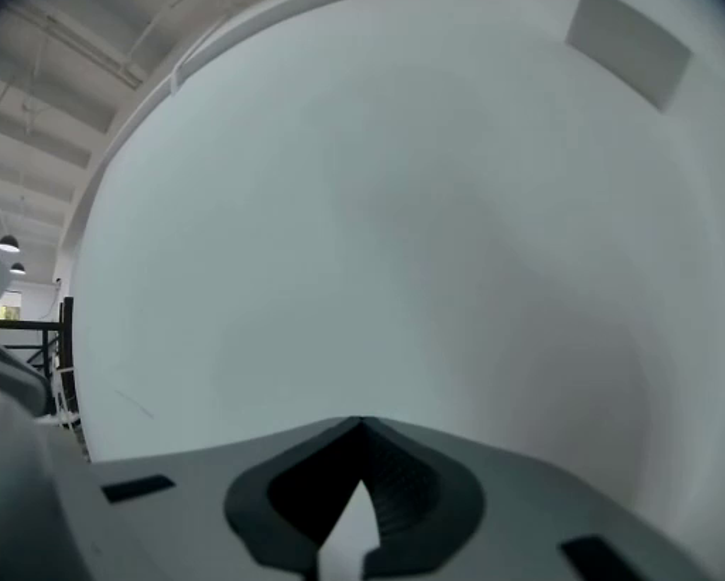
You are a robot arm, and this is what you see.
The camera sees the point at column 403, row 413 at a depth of 16.5 centimeters.
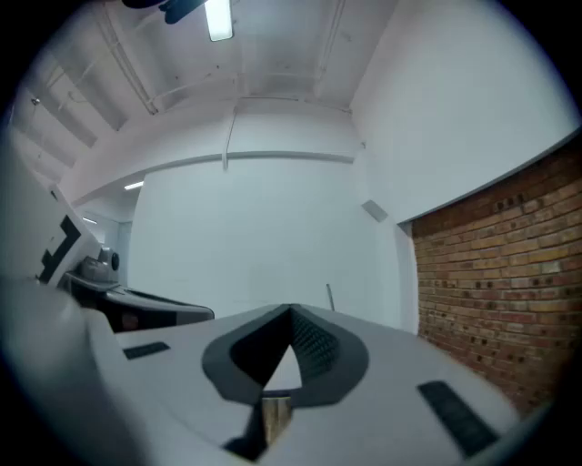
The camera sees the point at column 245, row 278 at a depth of 90.2 centimeters.
